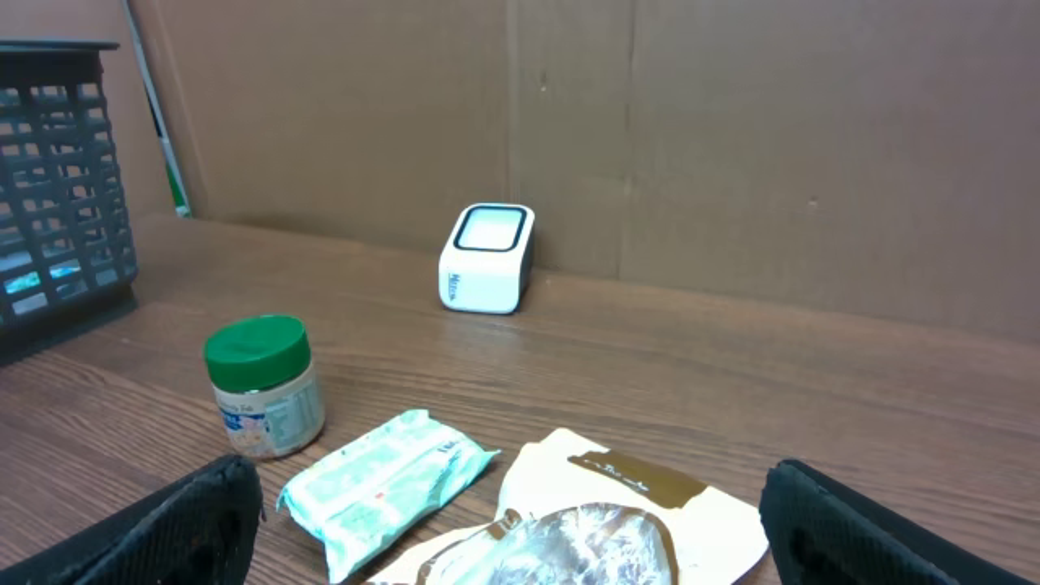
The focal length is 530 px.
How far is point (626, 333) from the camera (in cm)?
53.1
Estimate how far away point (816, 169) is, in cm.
52.3
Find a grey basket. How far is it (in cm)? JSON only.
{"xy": [67, 244], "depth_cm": 55.1}
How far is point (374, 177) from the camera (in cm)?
76.0
